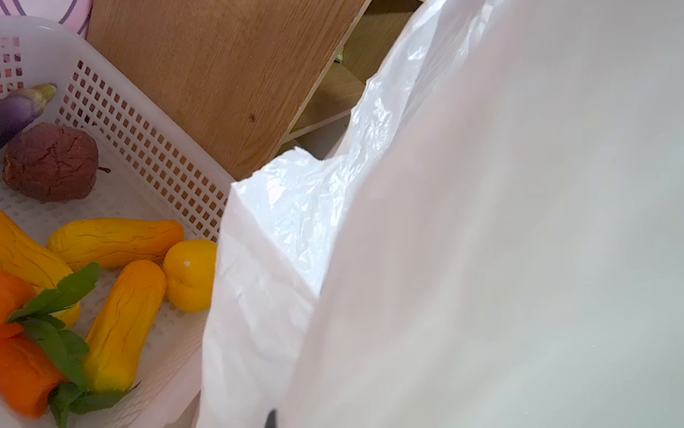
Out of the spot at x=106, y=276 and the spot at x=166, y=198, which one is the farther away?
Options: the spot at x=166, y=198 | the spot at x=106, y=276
the spot at x=166, y=198
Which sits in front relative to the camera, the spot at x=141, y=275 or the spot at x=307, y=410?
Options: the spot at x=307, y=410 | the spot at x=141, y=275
the spot at x=307, y=410
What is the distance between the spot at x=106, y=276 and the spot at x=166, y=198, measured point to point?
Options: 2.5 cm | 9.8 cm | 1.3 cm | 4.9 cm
9.8 cm
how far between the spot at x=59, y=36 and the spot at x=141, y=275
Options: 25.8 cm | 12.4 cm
25.8 cm
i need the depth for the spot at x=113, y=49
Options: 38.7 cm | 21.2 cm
38.7 cm
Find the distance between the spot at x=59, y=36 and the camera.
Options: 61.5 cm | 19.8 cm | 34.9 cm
34.9 cm
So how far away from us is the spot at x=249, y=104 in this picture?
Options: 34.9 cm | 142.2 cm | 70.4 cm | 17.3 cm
34.9 cm
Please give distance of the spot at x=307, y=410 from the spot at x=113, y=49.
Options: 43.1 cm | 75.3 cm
43.1 cm
